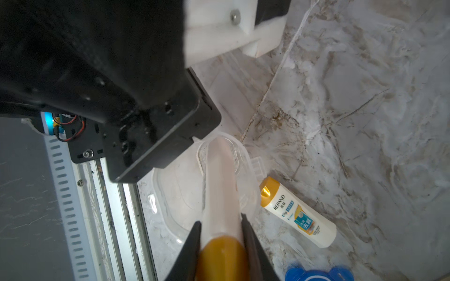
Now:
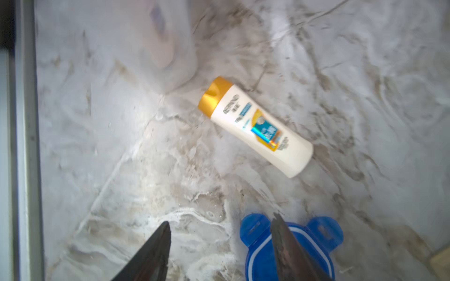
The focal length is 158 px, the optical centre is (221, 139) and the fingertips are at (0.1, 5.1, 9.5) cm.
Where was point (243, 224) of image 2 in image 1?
[287, 273]
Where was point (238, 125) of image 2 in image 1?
[284, 217]
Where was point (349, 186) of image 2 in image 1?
[360, 246]
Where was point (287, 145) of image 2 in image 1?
[319, 231]
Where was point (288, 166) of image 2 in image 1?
[319, 244]
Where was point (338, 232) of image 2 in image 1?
[350, 277]
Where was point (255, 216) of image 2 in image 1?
[295, 268]
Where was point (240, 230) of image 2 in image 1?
[285, 277]
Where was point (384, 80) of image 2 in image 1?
[394, 168]
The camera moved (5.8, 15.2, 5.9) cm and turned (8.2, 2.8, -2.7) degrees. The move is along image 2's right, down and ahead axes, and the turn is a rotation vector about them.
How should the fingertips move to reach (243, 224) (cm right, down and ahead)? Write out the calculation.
In image 1: (287, 273)
Lens distortion: small, but non-square pixels can throw off triangulation
Depth by eye: about 15.7 cm
Right of the camera: about 2.2 cm
Down from the camera: about 7.9 cm
Offset = (right, down, depth) - fingertips = (2.2, 7.9, 15.7) - (0.1, 5.1, 9.5) = (2.1, 2.8, 6.2) cm
Is that point where the fingertips would close? no
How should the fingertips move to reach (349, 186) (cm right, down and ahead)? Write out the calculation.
In image 1: (360, 246)
Lens distortion: small, but non-square pixels can throw off triangulation
Depth by eye: about 17.1 cm
Right of the camera: about 13.9 cm
Down from the camera: about 4.8 cm
Offset = (right, down, depth) - fingertips = (13.9, 4.8, 17.1) - (0.1, 5.1, 9.5) = (13.8, -0.3, 7.6) cm
Is that point where the fingertips would close? no
